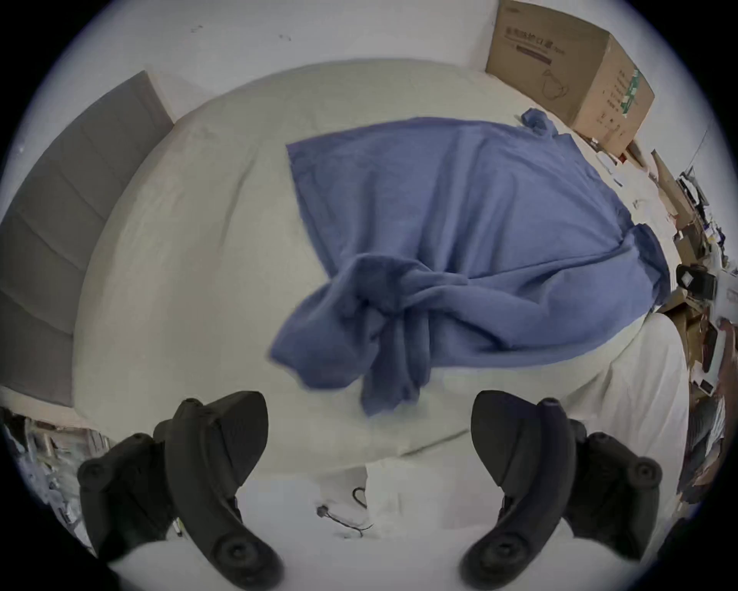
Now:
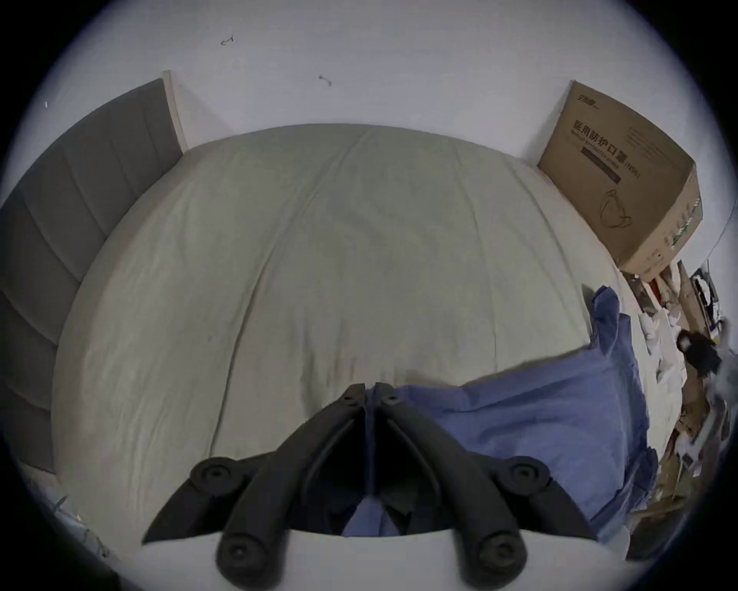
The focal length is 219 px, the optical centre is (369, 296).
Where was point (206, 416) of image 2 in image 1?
[239, 168]
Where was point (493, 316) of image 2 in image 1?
[426, 107]
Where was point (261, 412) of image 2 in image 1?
[280, 149]
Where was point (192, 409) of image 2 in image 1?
[228, 171]
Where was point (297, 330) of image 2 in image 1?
[300, 122]
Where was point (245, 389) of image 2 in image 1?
[269, 147]
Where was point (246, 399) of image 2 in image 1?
[270, 149]
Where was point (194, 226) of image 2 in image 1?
[214, 127]
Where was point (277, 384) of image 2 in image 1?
[290, 138]
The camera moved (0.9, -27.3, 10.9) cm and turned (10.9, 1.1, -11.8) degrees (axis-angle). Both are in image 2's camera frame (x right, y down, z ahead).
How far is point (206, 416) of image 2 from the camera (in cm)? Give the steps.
In image 1: (239, 168)
Lens distortion: too large to triangulate
Depth by eye ≈ 14.9 cm
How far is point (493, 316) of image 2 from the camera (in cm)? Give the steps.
In image 1: (426, 107)
Lens distortion: too large to triangulate
Depth by eye ≈ 23.4 cm
